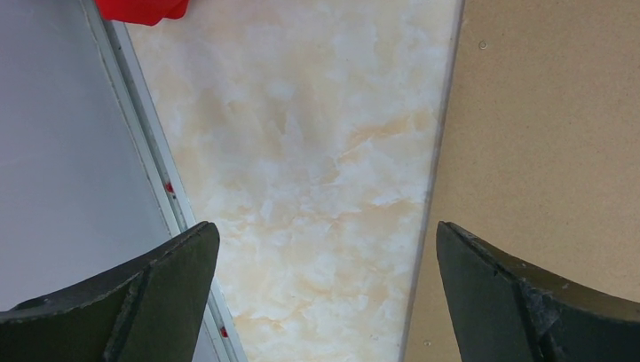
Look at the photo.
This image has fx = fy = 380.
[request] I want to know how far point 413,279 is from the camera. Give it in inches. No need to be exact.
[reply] 10 in
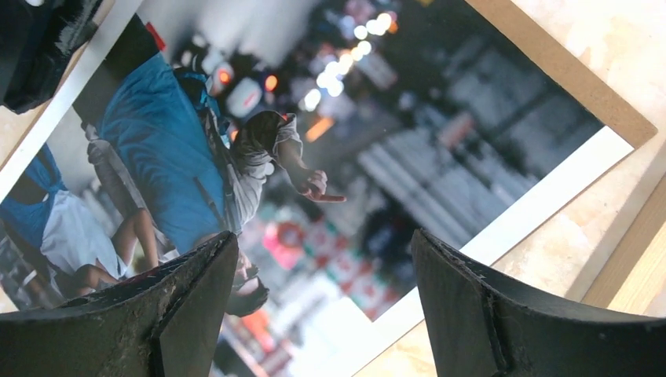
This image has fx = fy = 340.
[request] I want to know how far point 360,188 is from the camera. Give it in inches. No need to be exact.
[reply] 8 in
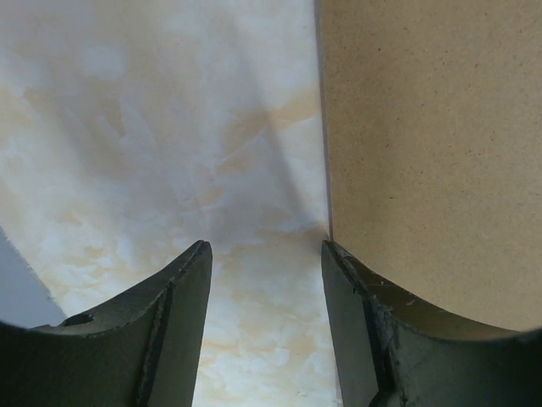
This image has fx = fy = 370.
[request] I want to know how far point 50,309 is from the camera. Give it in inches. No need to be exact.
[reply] 8 in
